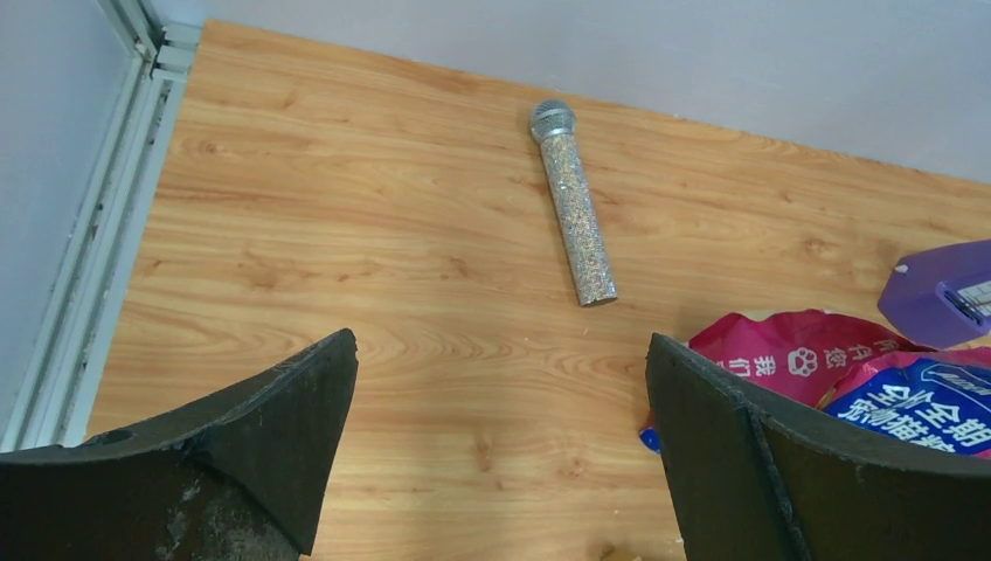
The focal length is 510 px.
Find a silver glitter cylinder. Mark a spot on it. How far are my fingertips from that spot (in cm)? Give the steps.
Where the fingertips would meet: at (500, 344), depth ≈ 14.9 cm
Silver glitter cylinder: at (552, 119), depth ≈ 54.0 cm
Ahead = object depth - fingertip depth = 54.0 - 14.9 = 39.1 cm
Right of the fingertips ≈ 5.2 cm
Down from the fingertips ≈ -19.5 cm
Distance = √(ahead² + right² + down²) = √(39.1² + 5.2² + (-19.5)²) = 44.0 cm
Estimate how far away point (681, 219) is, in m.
0.600
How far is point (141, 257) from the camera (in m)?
0.443
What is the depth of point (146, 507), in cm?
6.1
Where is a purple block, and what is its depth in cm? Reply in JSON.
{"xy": [934, 303], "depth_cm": 58.4}
